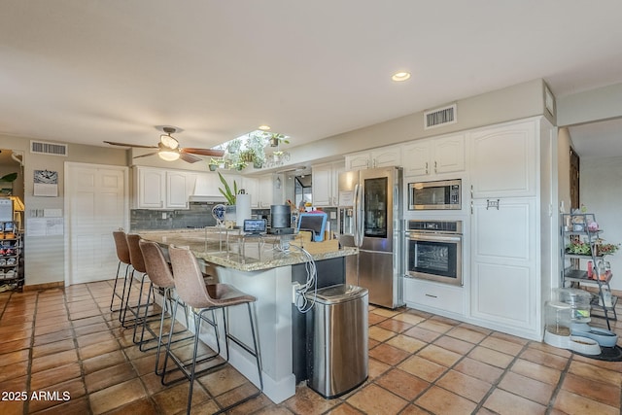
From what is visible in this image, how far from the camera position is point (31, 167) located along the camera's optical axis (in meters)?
4.83

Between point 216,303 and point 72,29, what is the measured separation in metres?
2.01

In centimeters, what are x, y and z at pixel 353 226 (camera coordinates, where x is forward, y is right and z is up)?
(417, 58, -27)

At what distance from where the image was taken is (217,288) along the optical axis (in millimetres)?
2229

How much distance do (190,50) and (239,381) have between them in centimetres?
244

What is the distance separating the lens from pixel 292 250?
222cm

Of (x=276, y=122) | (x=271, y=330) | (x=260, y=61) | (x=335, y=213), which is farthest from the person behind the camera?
(x=335, y=213)

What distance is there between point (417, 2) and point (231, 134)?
334 cm

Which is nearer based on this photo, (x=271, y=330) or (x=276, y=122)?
(x=271, y=330)

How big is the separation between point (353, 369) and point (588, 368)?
6.17 ft

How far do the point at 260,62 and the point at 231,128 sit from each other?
196cm

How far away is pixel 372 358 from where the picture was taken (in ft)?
8.16

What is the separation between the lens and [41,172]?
491 cm

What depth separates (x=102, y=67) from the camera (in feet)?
8.14

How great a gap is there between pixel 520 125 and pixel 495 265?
4.57 feet

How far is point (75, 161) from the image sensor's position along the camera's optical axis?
5.21m

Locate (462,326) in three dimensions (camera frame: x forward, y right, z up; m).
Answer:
(3.21, 1.61, -1.26)

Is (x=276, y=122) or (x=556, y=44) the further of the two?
(x=276, y=122)

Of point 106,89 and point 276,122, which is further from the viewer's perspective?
point 276,122

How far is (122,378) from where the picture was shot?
221 centimetres

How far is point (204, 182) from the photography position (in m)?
6.38

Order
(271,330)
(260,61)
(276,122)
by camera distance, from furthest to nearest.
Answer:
(276,122), (260,61), (271,330)

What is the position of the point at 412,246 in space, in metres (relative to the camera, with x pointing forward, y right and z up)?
(3.71, 1.25, -0.48)
